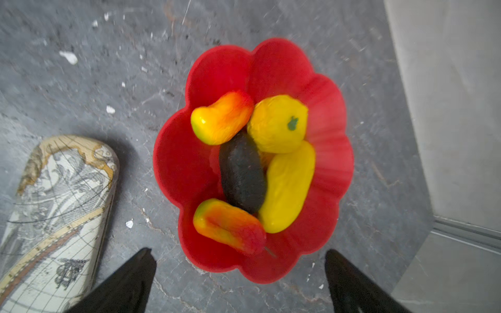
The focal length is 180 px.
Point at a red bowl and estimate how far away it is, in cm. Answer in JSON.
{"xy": [272, 71], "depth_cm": 20.0}
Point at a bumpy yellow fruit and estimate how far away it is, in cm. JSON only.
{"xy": [279, 119], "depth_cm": 17.3}
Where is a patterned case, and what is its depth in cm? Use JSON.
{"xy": [56, 224], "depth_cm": 13.8}
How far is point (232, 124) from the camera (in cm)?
16.6
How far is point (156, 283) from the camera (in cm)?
20.2
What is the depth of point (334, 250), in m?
0.093
